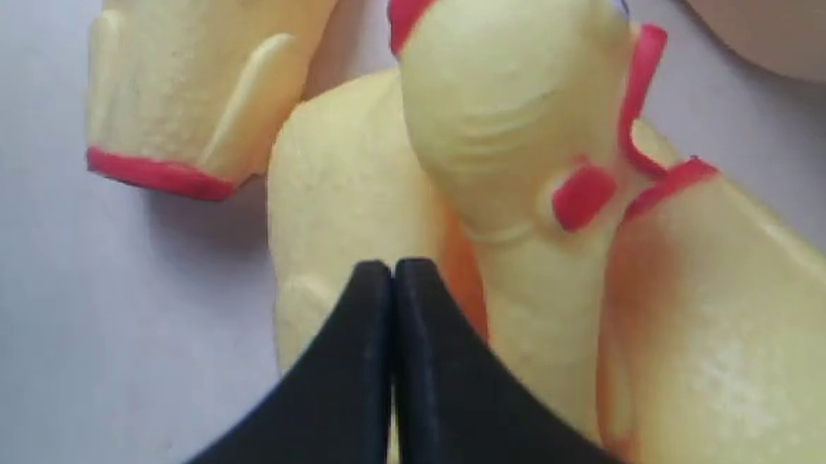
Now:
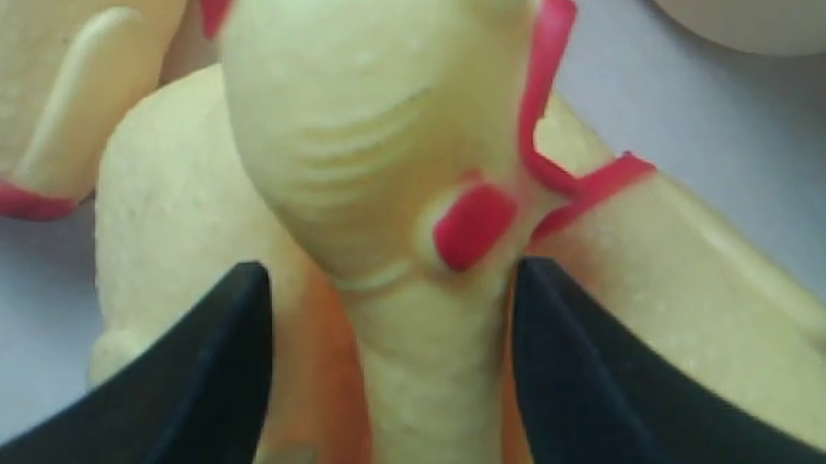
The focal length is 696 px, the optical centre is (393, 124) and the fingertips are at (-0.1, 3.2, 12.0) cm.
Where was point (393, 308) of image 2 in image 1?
[517, 259]
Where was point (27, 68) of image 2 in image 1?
[215, 78]
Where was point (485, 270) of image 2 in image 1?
[589, 234]
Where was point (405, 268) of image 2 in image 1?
[528, 227]
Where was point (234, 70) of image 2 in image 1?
[411, 75]
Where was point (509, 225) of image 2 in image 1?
[610, 198]
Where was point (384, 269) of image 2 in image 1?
[512, 227]
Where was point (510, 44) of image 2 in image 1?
[616, 61]
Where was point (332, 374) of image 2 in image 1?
[466, 312]
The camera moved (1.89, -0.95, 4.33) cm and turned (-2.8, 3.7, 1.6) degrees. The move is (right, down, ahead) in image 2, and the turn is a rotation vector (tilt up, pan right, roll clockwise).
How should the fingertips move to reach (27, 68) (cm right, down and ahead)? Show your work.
Match in image 1: (215, 78)
Lens distortion: small
Corrected for the turn = (215, 78) rotated by (2.8, -3.7, -1.6) degrees = (164, 48)
Shift in x = 164 − 27 = 137 px
Pixels from centre = 164 − 393 = -229 px
Depth = (focal length × move right − pixels from centre × move ahead) ÷ shift = (696 × 1.89 − (-229) × 4.33) ÷ 137 = (1315.44 − (-991.57)) ÷ 137 = 2307.01 ÷ 137 = 16.8 cm
Right of the camera = (x − centre x) × depth ÷ focal length = (27 − 393) × 16.8 ÷ 696 = -8.8 cm
Down from the camera = (y − centre y) × depth ÷ focal length = (68 − 124) × 16.8 ÷ 696 = -1.4 cm
From the fingertips = (right, down, depth) − fingertips = (-8.8, -1.4, 16.8) − (-0.1, 3.2, 12.0) = (-8.7, -4.6, 4.8) cm
Between the fingers? no
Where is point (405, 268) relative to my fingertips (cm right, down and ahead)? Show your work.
Match in image 1: (528, 227)
Lens distortion: small
Corrected for the turn = (528, 227) rotated by (2.8, -3.7, -1.6) degrees = (484, 188)
Shift in y = 188 − 268 = -80 px
Pixels from centre = 188 − 124 = 64 px
Depth = (focal length × move down − pixels from centre × move ahead) ÷ shift = (696 × (-0.95) − 64 × 4.33) ÷ (-80) = (-661.2 − 277.12) ÷ (-80) = -938.32 ÷ (-80) = 11.7 cm
Right of the camera = (x − centre x) × depth ÷ focal length = (405 − 393) × 11.7 ÷ 696 = 0.2 cm
Down from the camera = (y − centre y) × depth ÷ focal length = (268 − 124) × 11.7 ÷ 696 = 2.4 cm
From the fingertips = (right, down, depth) − fingertips = (0.2, 2.4, 11.7) − (-0.1, 3.2, 12.0) = (0.3, -0.8, -0.3) cm
Between the fingers? yes
